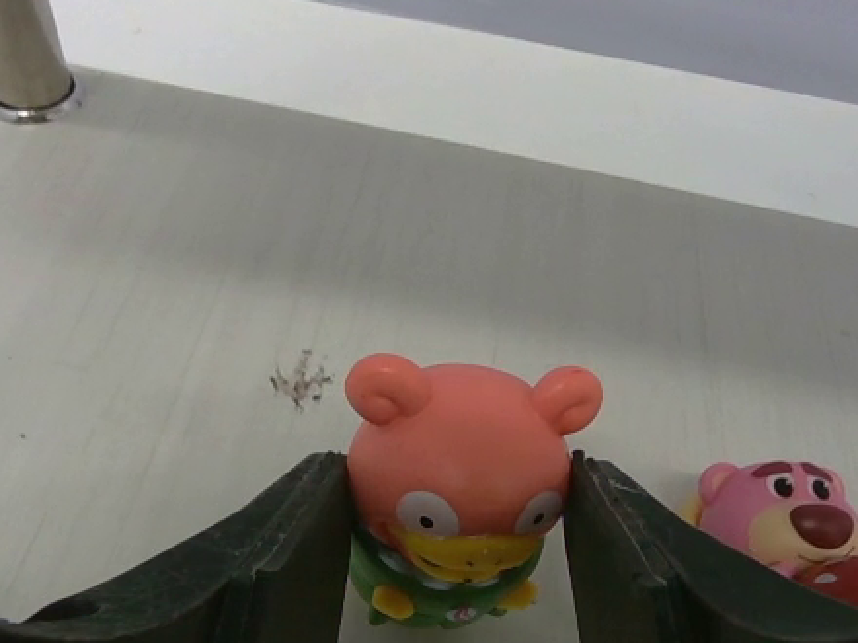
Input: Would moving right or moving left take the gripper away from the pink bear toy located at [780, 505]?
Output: left
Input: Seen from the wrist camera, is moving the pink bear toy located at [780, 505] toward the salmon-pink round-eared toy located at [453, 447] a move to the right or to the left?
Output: left
